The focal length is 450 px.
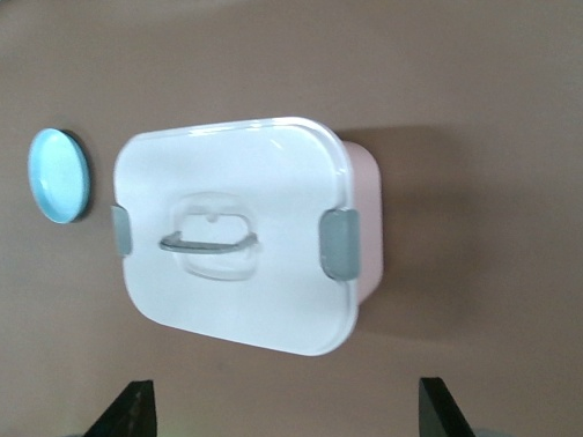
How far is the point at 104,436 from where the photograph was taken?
4.61 inches

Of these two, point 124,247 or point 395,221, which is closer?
point 395,221

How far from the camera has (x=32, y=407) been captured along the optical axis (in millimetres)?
1141

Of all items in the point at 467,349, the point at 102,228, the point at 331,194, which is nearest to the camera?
the point at 331,194

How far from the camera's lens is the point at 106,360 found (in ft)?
3.030

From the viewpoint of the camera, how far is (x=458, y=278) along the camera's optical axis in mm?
502

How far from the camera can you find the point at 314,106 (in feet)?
1.892

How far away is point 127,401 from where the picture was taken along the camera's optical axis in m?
0.134

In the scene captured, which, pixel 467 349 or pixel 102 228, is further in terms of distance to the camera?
pixel 102 228

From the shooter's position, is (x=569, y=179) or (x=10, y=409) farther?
(x=10, y=409)

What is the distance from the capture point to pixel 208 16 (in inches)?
25.73

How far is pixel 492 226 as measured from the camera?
474mm

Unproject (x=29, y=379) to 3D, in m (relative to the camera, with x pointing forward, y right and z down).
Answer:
(1.130, -0.647, 0.400)

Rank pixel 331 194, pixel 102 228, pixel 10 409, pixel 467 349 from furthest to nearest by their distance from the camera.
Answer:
pixel 10 409 > pixel 102 228 > pixel 467 349 > pixel 331 194

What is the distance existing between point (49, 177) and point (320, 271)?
2.436 feet

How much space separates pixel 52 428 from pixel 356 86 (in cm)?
109.3

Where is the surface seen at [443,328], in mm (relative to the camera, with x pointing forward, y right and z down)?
(519, 181, 131)

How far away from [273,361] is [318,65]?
428mm

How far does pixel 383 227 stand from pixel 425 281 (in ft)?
0.269

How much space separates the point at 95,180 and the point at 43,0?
1.180 ft

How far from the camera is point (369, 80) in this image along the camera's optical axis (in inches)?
20.89

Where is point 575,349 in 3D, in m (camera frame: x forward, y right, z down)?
(0.443, 0.294, 0.136)

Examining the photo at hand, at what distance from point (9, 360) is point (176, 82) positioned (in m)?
0.918
